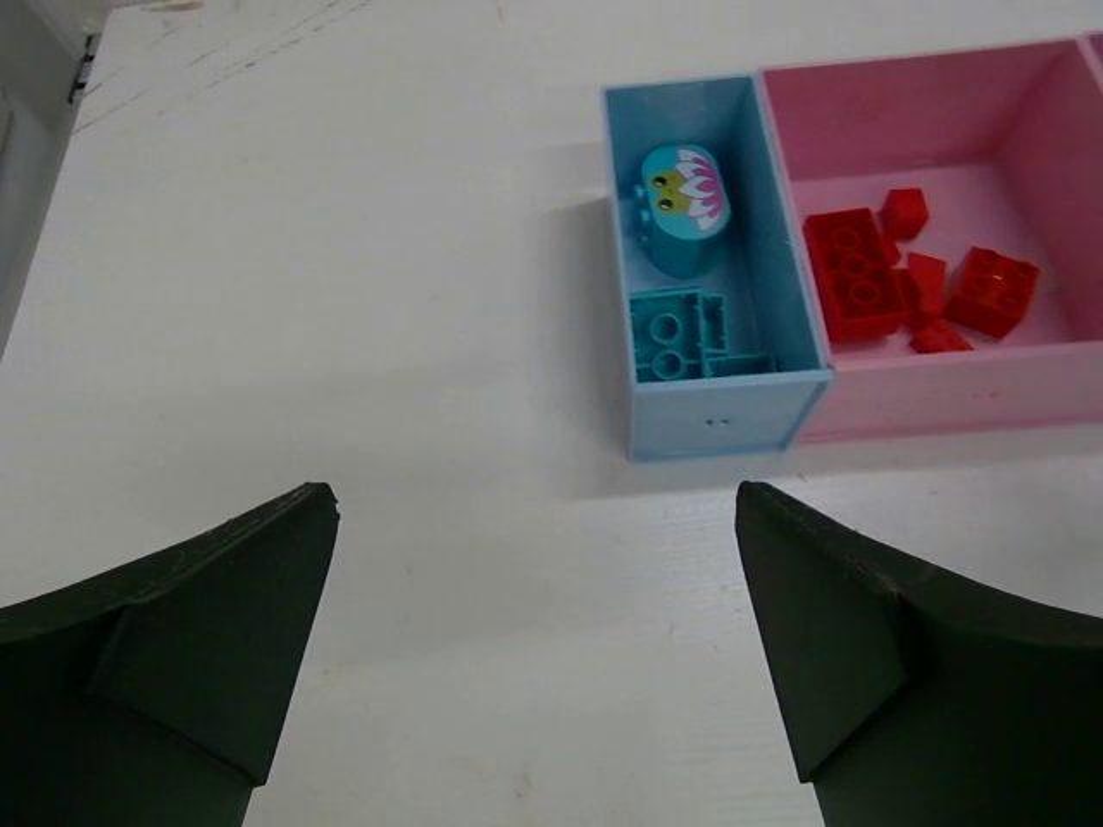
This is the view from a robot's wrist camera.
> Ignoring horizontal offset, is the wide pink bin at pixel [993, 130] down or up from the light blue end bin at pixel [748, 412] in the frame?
up
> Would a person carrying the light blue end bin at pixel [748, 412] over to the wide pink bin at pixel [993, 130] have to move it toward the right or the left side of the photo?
right
